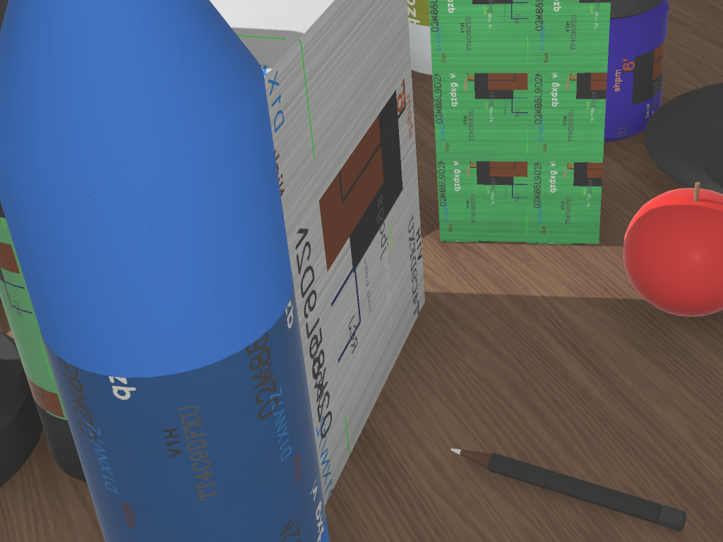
Roughly how far is the pencil at [579, 489] from point [606, 113] in the actual scene (cm)? Use a full sentence. The distance from the pencil at [579, 489] to point [606, 113] is 32.7 cm.
Give me the range from the camera to the pencil at [579, 489]. Use cm. Use a full sentence. From the look of it, the pencil at [579, 489] is 50.1 cm from the camera.
how far away is point [662, 265] from point [354, 246]
Use cm. Tell me briefly. The 3D distance between point [354, 246] and point [662, 265] comes to 17.0 cm.
